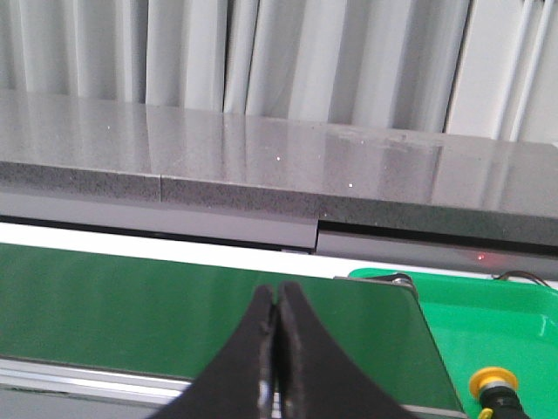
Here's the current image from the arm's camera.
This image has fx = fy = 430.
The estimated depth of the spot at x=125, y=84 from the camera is 116.1 centimeters.
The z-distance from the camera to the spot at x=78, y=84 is 116.2 centimeters.
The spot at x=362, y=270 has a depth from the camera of 51.4 centimeters.
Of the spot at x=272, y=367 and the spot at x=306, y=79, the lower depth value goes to the spot at x=272, y=367.
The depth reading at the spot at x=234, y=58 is 111.3 centimeters.
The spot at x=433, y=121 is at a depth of 114.7 centimeters.
